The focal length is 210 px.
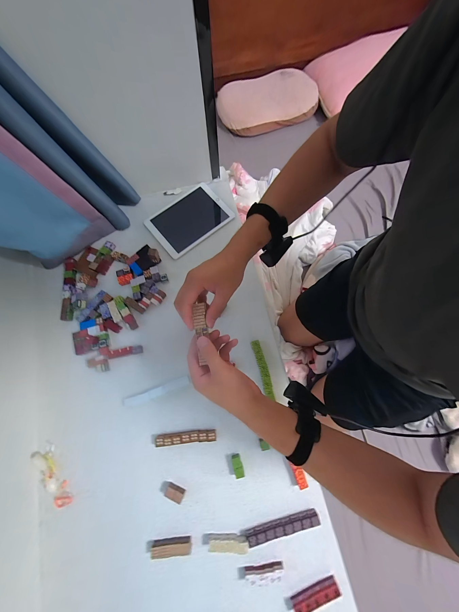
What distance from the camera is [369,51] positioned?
1.112 meters

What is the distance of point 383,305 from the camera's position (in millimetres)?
362

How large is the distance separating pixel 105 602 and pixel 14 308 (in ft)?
2.429

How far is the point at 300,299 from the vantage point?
30.38 inches

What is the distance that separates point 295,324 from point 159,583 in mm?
717

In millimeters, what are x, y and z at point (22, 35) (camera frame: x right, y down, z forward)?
(-303, -397, 314)

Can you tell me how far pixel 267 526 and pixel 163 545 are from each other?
23.2cm

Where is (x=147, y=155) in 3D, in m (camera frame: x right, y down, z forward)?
(-0.221, -0.405, 0.578)

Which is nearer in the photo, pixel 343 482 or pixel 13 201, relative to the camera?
pixel 343 482

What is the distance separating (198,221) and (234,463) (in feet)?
2.162

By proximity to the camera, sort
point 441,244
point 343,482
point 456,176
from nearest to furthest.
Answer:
point 456,176
point 441,244
point 343,482

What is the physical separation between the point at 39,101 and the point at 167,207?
33.2 centimetres

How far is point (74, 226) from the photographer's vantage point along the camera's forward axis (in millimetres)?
571

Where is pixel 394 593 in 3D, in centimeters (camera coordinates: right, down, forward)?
(53.3, 92.9, 69.2)

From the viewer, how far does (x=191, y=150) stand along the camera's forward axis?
607 mm

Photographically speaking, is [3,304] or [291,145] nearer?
[3,304]

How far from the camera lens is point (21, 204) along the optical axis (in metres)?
0.460

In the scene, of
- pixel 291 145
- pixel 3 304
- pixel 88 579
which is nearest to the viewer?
pixel 88 579

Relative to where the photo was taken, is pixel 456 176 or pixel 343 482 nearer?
pixel 456 176

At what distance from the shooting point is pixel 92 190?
21.15 inches

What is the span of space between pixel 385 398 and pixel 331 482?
1.074 ft

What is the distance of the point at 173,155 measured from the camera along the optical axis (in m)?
0.607

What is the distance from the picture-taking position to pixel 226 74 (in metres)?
1.250
